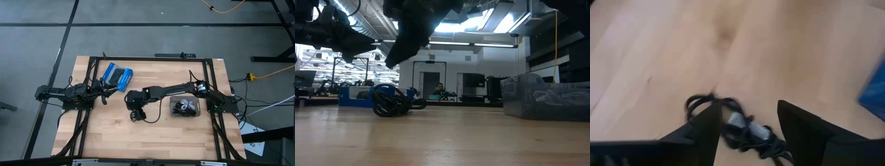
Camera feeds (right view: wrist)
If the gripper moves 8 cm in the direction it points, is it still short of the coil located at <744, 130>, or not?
no

